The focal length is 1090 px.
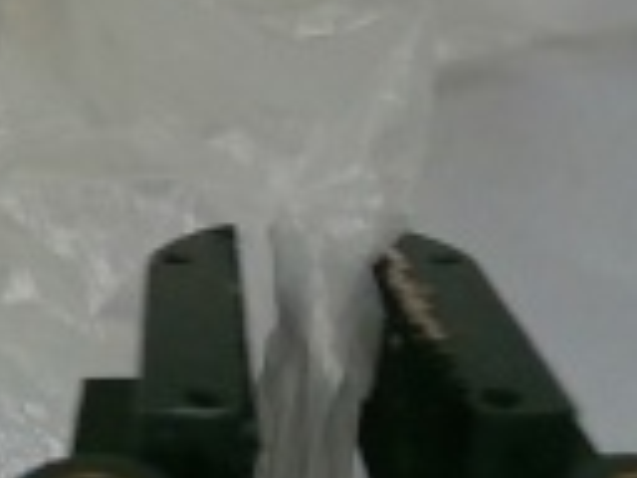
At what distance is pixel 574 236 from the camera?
14.8 centimetres

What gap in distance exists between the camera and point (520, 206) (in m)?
0.150

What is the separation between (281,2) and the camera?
0.163 m

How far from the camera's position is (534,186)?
0.151 meters

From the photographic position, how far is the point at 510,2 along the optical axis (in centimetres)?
16.6

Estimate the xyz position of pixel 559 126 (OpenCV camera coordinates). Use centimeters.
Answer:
(3.3, -1.6, 15.5)

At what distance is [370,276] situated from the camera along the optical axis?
0.097 metres

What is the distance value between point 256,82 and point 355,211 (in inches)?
1.76

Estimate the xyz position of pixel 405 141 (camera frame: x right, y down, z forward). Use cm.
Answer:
(1.1, -1.3, 14.2)

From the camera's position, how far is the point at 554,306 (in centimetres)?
14.3

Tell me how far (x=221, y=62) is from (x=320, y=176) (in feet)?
0.128

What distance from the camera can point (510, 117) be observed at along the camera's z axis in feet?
0.500

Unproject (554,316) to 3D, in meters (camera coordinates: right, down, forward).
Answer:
(0.030, 0.010, 0.142)

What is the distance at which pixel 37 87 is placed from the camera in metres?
0.159

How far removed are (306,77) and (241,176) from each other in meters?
0.023
